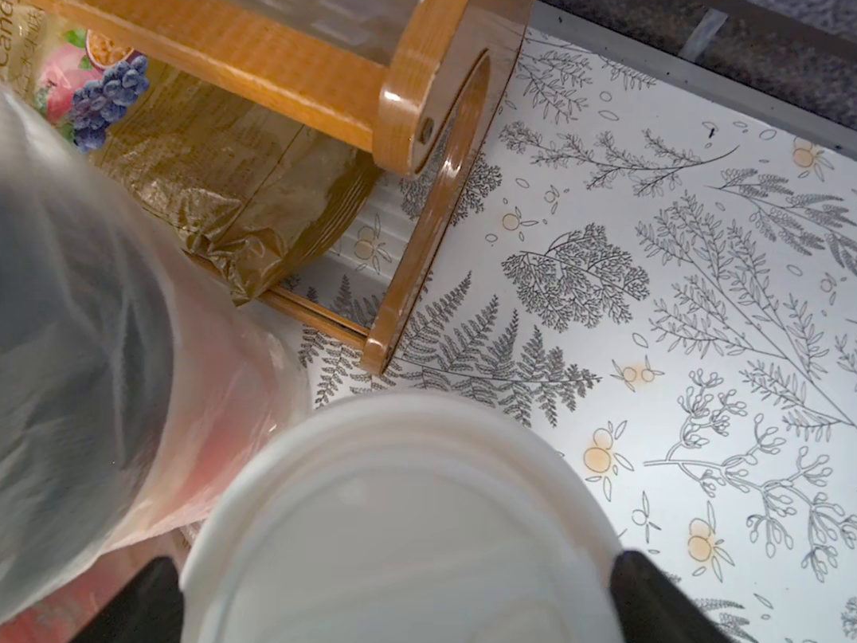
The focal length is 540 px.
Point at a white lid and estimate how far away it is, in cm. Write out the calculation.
Position in the image: (401, 616)
Edges: (185, 572), (608, 572)
Span in pixels = 608 − 185 = 423 px
Real span ≈ 7.3 cm
Depth = focal length × real span / span in pixels = 540 × 7.3 / 423 = 9.3 cm
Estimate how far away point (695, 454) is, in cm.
26.5
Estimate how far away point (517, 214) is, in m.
0.30
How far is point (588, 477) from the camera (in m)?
0.26
